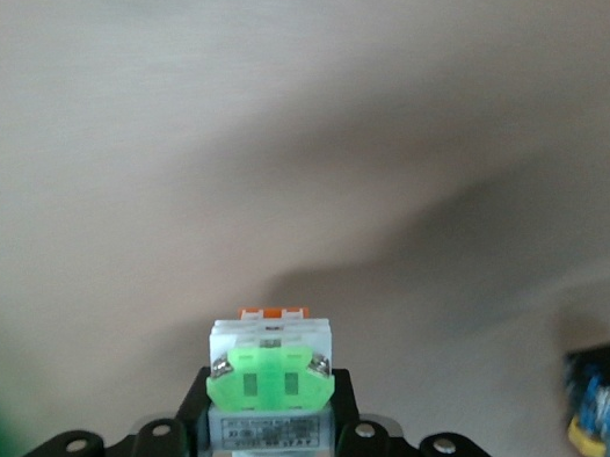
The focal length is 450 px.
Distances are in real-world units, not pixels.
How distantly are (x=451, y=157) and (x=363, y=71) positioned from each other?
0.051 meters

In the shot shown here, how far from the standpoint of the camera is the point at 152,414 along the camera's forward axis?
8.93 inches

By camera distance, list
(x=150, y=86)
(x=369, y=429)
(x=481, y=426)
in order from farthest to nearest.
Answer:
(x=481, y=426) > (x=150, y=86) > (x=369, y=429)

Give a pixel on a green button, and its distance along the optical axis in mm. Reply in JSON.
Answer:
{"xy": [269, 387], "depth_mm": 128}

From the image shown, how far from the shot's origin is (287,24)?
0.553 feet

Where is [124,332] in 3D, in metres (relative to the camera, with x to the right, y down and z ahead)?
(-0.085, 0.049, 0.211)

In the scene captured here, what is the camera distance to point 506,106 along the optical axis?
0.179m

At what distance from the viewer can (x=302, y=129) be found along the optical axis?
18.1 centimetres

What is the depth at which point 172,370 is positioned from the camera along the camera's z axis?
218 mm

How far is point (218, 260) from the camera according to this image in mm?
200

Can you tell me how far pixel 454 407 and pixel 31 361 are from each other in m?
0.210

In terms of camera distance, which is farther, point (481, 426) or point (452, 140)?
point (481, 426)

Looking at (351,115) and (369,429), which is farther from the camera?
(351,115)

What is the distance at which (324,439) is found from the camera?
0.129 m

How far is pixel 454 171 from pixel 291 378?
0.366 feet

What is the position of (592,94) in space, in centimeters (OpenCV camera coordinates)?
(11.5, -5.4, 17.8)

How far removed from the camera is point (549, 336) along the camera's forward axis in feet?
0.706

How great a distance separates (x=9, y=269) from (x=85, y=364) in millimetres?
57
